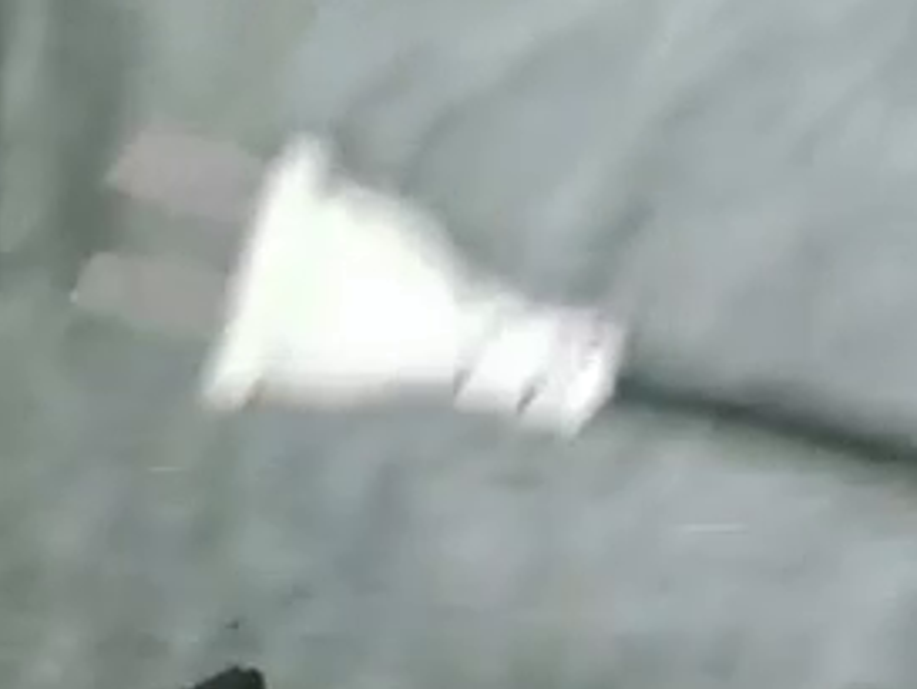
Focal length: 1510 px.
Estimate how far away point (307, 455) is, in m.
0.175
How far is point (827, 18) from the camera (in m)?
0.149
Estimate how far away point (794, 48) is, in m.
0.151
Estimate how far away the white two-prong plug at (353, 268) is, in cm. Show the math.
True span ~ 2.5 cm
Edges: (344, 406), (360, 185)
Apparent span = sqrt((360 - 344)**2 + (406 - 185)**2) = 222 px
Distance = focal length * true span / apparent span = 1510 * 2.5 / 222 = 17.0 cm
